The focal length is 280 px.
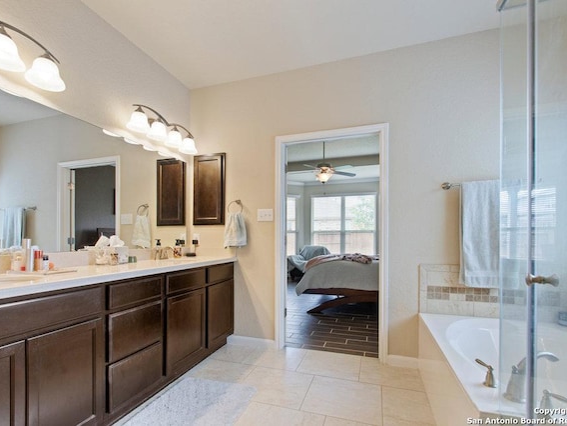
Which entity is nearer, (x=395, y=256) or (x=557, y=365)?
(x=557, y=365)

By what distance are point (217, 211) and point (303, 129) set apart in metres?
1.22

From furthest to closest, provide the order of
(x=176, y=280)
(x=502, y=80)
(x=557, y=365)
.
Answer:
(x=176, y=280)
(x=502, y=80)
(x=557, y=365)

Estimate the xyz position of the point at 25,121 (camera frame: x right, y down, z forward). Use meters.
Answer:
(-1.60, -0.57, 1.69)

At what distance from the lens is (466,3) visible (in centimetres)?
195

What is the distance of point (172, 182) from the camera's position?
9.35 ft

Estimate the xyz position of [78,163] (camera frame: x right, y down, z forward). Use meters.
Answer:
(-1.50, -0.36, 2.00)

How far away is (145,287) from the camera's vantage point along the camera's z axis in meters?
1.78

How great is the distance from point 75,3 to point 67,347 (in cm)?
220

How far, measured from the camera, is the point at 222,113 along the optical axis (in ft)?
9.68

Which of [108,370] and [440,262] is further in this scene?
[440,262]

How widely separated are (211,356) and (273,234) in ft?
4.11

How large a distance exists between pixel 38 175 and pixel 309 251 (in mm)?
5576

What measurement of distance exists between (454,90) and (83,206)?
3.07m

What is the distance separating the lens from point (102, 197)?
2191 mm

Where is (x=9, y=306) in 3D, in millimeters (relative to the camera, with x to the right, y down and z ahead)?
(-1125, 383, 1118)

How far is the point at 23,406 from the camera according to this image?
3.76 ft

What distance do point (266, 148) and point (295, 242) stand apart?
4.92 metres

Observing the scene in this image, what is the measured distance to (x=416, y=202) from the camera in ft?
7.72

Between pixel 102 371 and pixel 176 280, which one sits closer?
pixel 102 371

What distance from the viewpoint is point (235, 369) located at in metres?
2.28

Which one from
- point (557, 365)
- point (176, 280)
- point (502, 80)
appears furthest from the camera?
point (176, 280)

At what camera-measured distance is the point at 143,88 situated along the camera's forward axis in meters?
2.49
